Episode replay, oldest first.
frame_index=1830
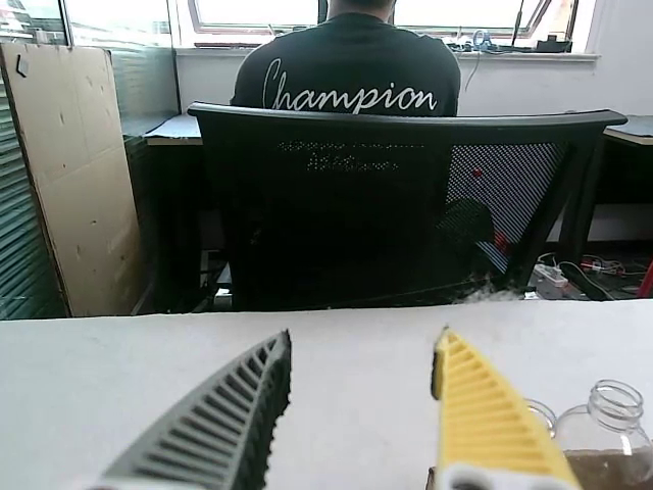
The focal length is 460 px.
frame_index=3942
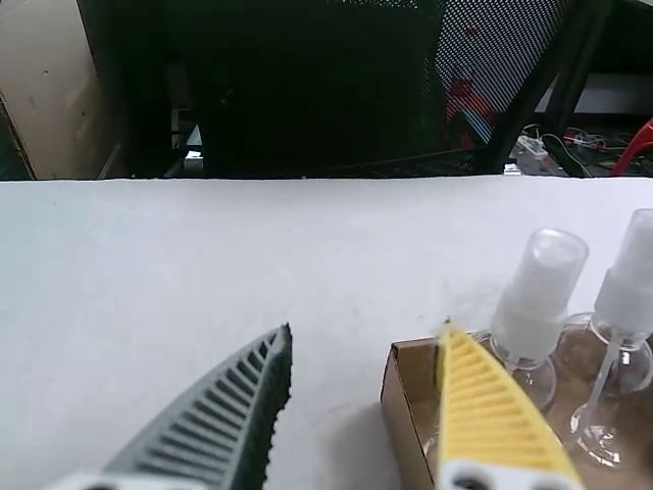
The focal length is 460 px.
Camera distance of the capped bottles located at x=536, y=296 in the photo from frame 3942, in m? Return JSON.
{"value_m": 0.15}
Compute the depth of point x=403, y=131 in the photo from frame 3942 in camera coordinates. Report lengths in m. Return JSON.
{"value_m": 0.60}
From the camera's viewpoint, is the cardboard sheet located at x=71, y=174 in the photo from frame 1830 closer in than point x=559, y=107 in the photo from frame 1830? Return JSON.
{"value": true}
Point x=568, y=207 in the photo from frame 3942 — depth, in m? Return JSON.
{"value_m": 0.43}
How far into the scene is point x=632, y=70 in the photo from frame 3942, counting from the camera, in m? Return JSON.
{"value_m": 2.07}
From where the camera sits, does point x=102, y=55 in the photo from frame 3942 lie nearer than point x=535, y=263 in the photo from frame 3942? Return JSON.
{"value": false}
